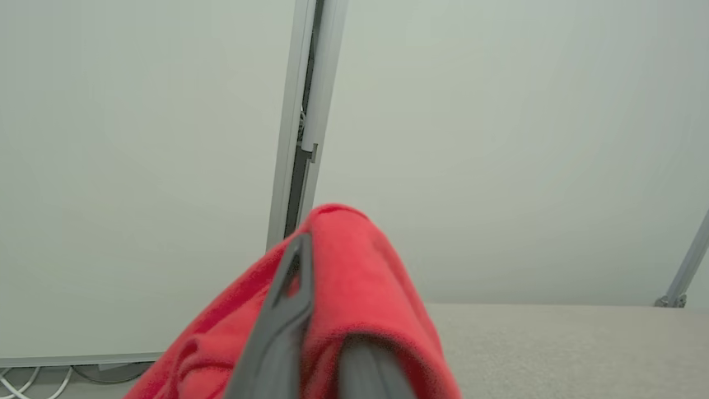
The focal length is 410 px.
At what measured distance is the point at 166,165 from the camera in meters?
0.623

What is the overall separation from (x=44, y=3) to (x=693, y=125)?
129.6 cm

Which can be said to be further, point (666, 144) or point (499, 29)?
point (666, 144)

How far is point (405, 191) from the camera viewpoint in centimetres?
78.5

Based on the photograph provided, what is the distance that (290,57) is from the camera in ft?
2.089

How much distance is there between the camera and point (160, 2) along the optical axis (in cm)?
55.2

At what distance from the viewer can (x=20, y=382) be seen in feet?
2.191

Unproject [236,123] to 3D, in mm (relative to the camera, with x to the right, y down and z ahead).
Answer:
(-190, -121, 641)

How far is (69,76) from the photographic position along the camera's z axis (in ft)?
1.770

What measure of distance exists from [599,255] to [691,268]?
0.377 m

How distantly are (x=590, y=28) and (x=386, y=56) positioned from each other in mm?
415

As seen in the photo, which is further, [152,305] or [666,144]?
[666,144]

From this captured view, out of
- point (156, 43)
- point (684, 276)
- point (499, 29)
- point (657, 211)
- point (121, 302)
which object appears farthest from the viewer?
point (684, 276)

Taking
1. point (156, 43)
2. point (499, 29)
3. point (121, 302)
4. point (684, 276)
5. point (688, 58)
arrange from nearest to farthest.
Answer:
1. point (156, 43)
2. point (121, 302)
3. point (499, 29)
4. point (688, 58)
5. point (684, 276)

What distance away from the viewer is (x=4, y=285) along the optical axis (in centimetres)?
59.1

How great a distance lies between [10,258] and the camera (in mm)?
582

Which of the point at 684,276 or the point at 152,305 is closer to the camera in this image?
the point at 152,305

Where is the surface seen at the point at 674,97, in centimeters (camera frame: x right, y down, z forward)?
(70.0, -22.4, 93.0)

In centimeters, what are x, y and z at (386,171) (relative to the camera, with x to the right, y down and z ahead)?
(5.7, -5.1, 75.8)

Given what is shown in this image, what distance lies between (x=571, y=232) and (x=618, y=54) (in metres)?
0.389

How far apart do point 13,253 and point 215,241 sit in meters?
0.313

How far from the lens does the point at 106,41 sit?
543mm

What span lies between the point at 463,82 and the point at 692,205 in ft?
2.633
